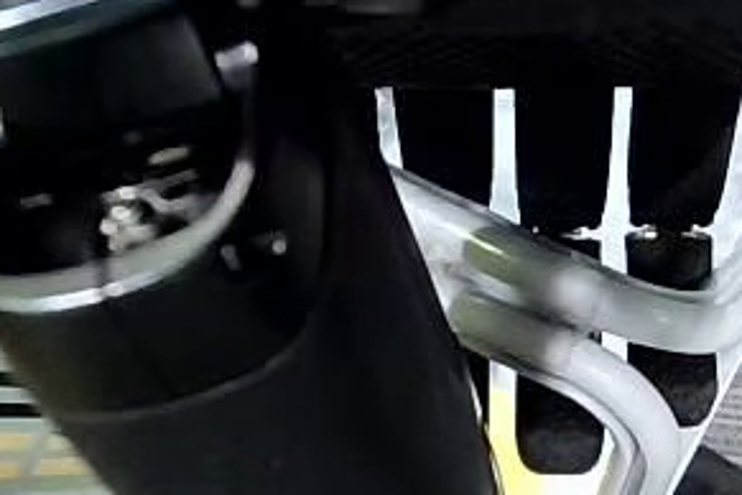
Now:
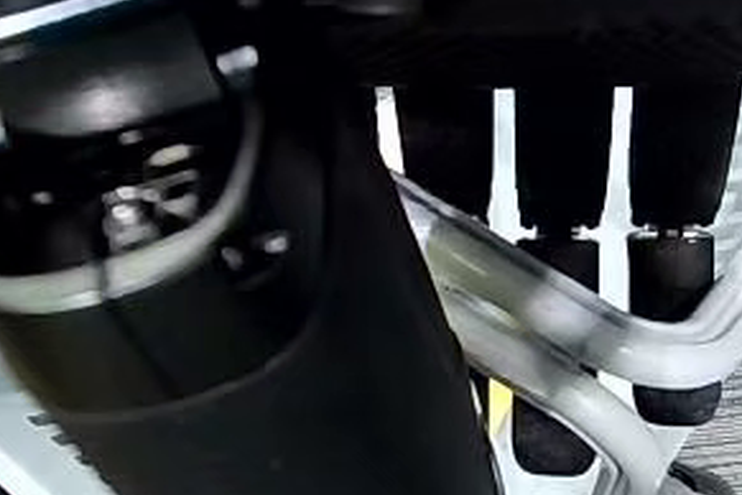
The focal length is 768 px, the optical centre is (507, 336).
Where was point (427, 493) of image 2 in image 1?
on the gripper
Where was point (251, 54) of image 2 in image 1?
on the gripper
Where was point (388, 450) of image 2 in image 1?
on the gripper
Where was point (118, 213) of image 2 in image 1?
on the gripper
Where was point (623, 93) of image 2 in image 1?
on the gripper
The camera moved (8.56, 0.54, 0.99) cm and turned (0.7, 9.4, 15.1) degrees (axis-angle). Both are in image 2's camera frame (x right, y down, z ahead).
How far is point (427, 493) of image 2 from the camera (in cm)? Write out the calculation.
Match in image 1: it moves with the camera, so can't triangulate
Depth ~ 7.8 cm
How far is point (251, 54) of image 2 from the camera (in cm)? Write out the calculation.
Match in image 1: it moves with the camera, so can't triangulate
Depth ~ 5.5 cm
